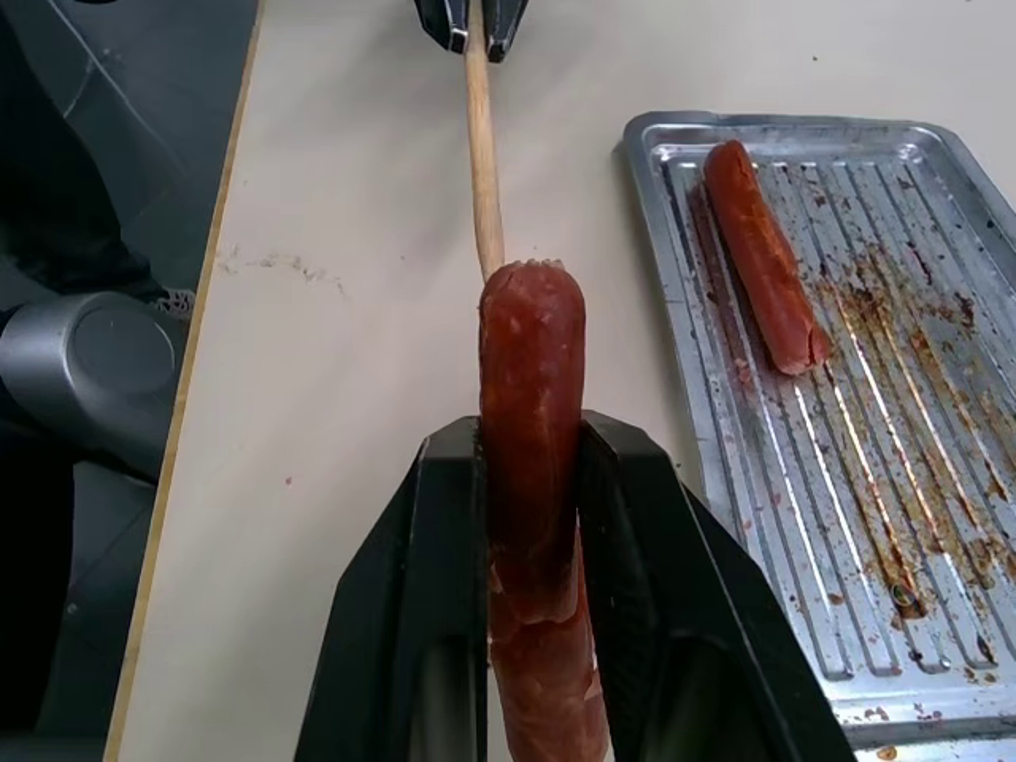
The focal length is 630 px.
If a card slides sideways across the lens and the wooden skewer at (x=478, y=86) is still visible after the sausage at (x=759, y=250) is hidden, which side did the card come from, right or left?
right
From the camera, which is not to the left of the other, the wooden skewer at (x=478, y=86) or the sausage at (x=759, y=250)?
the sausage
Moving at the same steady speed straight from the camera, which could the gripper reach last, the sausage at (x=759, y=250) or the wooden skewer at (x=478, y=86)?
the sausage
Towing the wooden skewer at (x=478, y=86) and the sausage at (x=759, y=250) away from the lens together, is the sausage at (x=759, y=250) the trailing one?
no
